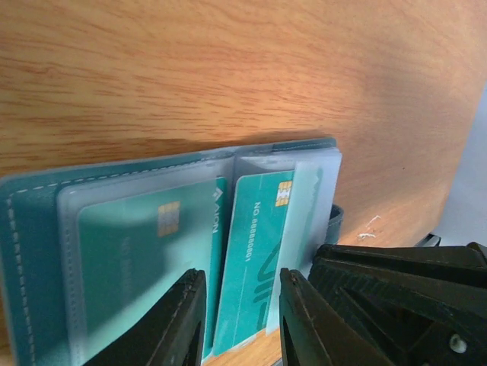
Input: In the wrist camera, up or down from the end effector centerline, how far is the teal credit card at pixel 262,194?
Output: 1.6 cm up.
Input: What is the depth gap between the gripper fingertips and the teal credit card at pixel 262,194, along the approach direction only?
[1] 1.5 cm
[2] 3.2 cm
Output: 2
